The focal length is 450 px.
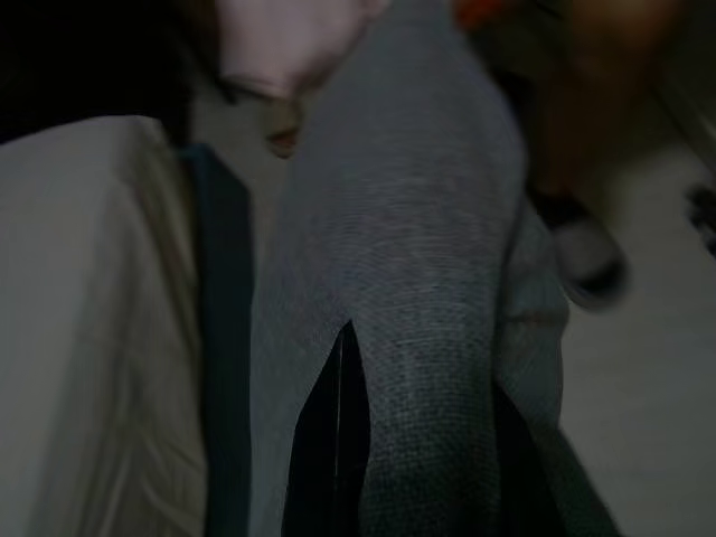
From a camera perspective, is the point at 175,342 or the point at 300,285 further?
the point at 175,342

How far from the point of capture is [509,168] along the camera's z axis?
0.418 feet

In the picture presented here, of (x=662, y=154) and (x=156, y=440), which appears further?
(x=662, y=154)

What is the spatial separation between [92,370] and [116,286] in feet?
0.391

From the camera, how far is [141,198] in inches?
28.94

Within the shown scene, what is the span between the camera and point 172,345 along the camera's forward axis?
675 millimetres

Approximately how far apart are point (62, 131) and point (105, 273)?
34.7 cm

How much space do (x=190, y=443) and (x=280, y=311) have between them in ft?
1.983

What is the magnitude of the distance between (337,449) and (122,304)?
633mm

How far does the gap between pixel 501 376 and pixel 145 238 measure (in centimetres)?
70.6

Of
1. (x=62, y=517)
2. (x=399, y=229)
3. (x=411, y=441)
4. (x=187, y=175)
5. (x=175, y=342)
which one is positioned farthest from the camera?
(x=187, y=175)

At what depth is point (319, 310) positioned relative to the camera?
110mm

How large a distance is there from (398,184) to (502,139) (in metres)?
0.047

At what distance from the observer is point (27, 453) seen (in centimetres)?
47.4

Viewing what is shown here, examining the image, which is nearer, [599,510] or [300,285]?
[599,510]

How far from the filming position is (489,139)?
5.30 inches

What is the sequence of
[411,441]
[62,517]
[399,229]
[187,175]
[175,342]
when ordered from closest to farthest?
[411,441]
[399,229]
[62,517]
[175,342]
[187,175]

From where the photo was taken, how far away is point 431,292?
0.081 meters

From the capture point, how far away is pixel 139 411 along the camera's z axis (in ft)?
1.929

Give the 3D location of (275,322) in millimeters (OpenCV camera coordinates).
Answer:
(-26, 19, 149)

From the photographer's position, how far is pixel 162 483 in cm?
58.8

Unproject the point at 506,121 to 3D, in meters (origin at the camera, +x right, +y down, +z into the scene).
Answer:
(0.048, -0.045, 0.146)

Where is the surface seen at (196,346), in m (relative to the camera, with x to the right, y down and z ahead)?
(-0.263, 0.136, 0.749)
